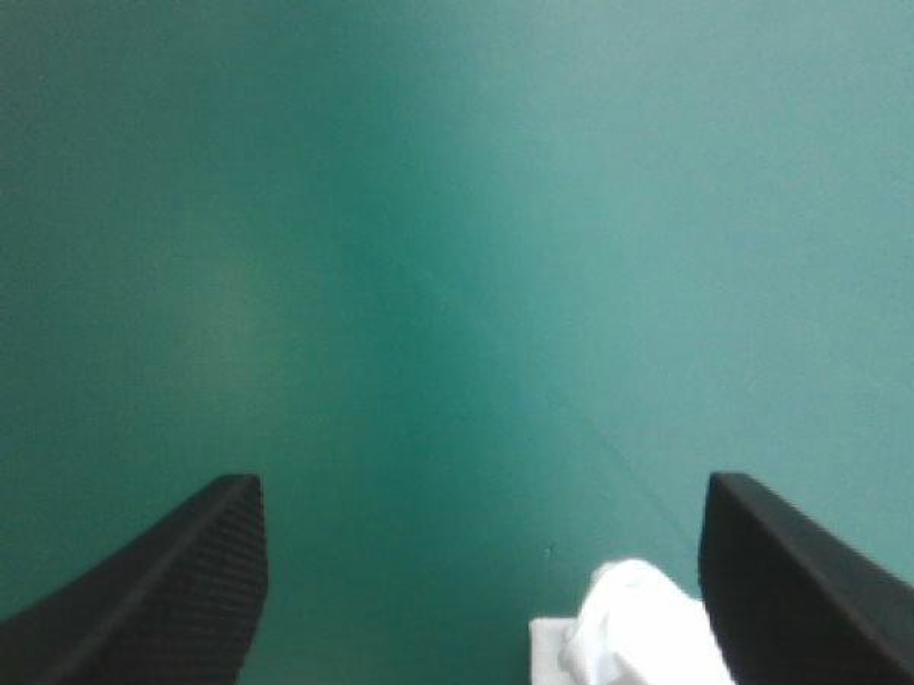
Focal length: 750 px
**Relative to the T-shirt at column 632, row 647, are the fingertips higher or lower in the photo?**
Higher

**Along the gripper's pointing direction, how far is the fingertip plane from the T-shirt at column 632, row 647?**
5.7 centimetres

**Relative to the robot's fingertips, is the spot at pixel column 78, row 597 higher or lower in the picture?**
Lower

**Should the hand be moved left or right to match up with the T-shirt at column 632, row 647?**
Right

